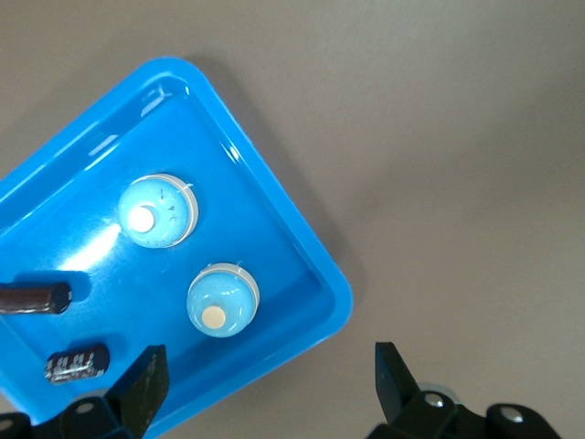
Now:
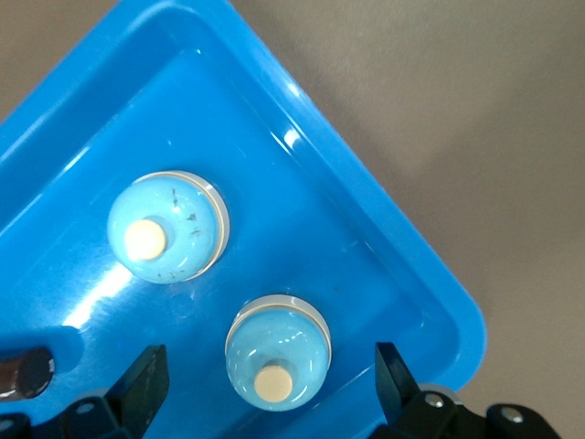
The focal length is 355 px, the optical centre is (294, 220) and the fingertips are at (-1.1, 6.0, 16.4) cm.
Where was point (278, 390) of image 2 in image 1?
[216, 321]
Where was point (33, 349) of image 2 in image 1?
[58, 283]
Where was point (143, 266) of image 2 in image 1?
[138, 236]
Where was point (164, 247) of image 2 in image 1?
[153, 225]
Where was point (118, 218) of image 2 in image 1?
[125, 203]
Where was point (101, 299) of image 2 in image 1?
[107, 254]
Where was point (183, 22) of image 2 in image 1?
[176, 84]
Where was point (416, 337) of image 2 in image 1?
[313, 302]
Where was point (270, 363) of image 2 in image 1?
[213, 304]
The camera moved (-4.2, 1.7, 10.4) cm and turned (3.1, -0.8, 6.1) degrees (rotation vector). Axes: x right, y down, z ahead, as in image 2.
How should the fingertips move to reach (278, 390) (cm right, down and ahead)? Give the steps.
Match in image 1: (216, 321)
Lens distortion: small
With the camera's turn undone = (216, 321) rotated by (-3.1, 0.8, -6.1) degrees = (232, 349)
Disparity in x = 232 - 278 = -46 px
Pixels from centre = 232 - 294 = -62 px
Depth = (focal length * move right - pixels from centre * move ahead) / disparity = (355 * (-4.2) - (-62) * 10.4) / (-46) = (-1491 - (-644.8)) / (-46) = -846.2 / (-46) = 18.4 cm
Right of the camera = (x - centre x) * depth / focal length = (278 - 294) * 18.4 / 355 = -0.8 cm
Down from the camera = (y - centre y) * depth / focal length = (390 - 220) * 18.4 / 355 = 8.8 cm
Offset = (right, down, depth) - fingertips = (-0.8, 8.8, 18.4) - (-1.1, 6.0, 16.4) = (0.3, 2.8, 2.0) cm
Between the fingers? no
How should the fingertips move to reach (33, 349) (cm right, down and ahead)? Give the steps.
Match in image 1: (58, 283)
Lens distortion: small
With the camera's turn undone = (58, 283) rotated by (-3.1, 0.8, -6.1) degrees = (71, 327)
Disparity in x = 71 - 33 = 38 px
Pixels from centre = 71 - 294 = -223 px
Depth = (focal length * move right - pixels from centre * move ahead) / disparity = (355 * (-4.2) - (-223) * 10.4) / 38 = (-1491 - (-2319.2)) / 38 = 828.2 / 38 = 21.8 cm
Right of the camera ~ -16.3 cm
Down from the camera ~ 8.0 cm
Offset = (right, down, depth) - fingertips = (-16.3, 8.0, 21.8) - (-1.1, 6.0, 16.4) = (-15.2, 2.0, 5.4) cm
Between the fingers? no
